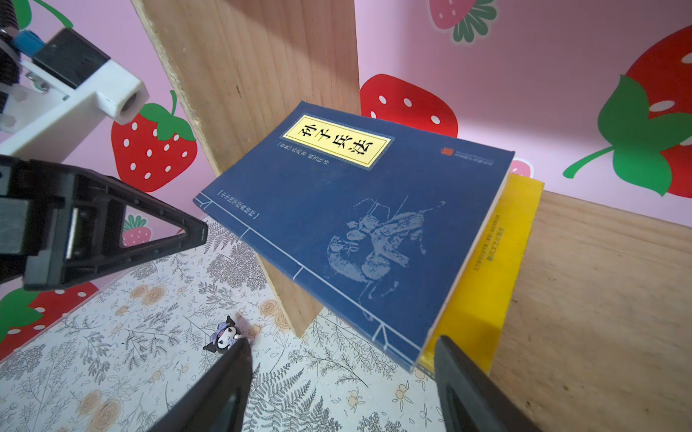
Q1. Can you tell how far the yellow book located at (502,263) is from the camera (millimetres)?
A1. In this image, the depth of the yellow book located at (502,263) is roughly 137 millimetres.

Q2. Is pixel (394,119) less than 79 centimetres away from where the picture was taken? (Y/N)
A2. Y.

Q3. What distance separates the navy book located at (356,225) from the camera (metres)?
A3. In this image, the depth of the navy book located at (356,225) is roughly 0.142 metres.

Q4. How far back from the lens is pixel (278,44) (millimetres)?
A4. Pixel (278,44) sits 204 millimetres from the camera.

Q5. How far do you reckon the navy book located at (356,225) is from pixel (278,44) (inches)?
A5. The distance from the navy book located at (356,225) to pixel (278,44) is 6.5 inches.

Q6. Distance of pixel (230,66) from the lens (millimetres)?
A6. The camera sees pixel (230,66) at a depth of 181 millimetres.

